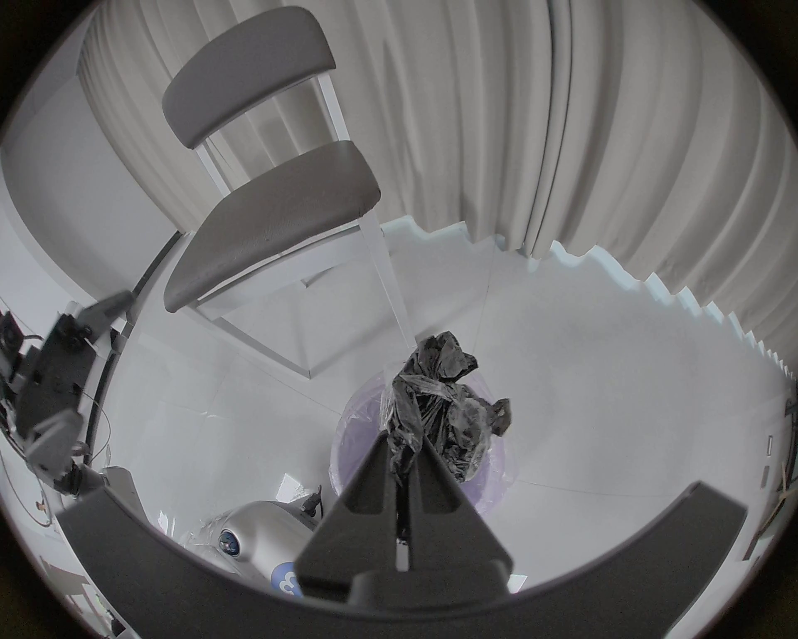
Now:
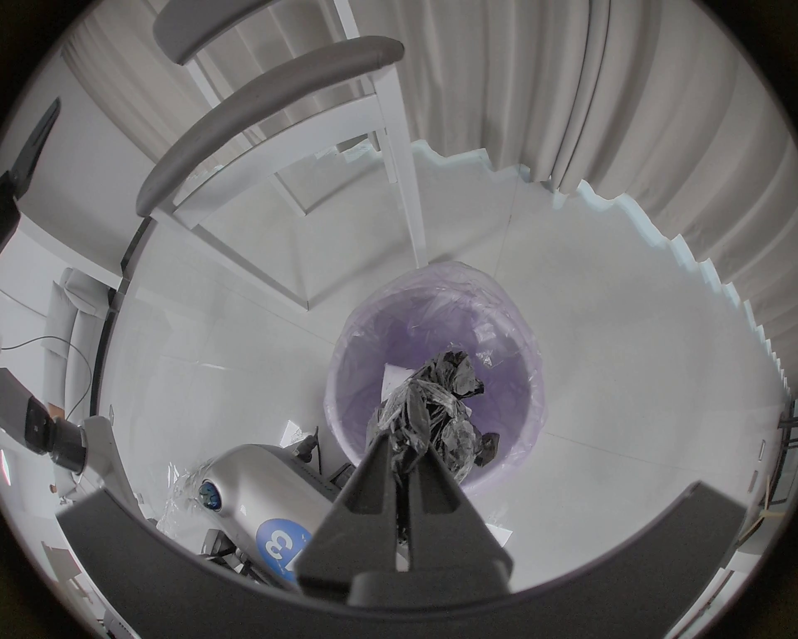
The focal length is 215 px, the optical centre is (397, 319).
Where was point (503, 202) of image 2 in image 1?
[481, 273]
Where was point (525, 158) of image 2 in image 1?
[500, 228]
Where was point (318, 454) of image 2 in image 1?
[321, 509]
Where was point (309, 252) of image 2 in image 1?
[310, 324]
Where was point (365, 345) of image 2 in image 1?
[360, 424]
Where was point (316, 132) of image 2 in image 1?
[315, 258]
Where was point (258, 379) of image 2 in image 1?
[264, 440]
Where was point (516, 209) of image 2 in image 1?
[493, 279]
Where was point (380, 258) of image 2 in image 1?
[374, 332]
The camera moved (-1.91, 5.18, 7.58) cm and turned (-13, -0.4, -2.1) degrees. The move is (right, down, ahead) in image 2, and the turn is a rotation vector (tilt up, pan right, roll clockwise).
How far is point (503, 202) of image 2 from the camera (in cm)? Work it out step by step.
In image 1: (481, 273)
Lens distortion: too large to triangulate
Depth by eye ≈ 53.7 cm
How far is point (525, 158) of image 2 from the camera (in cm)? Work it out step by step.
In image 1: (500, 228)
Lens distortion: too large to triangulate
Depth by eye ≈ 50.4 cm
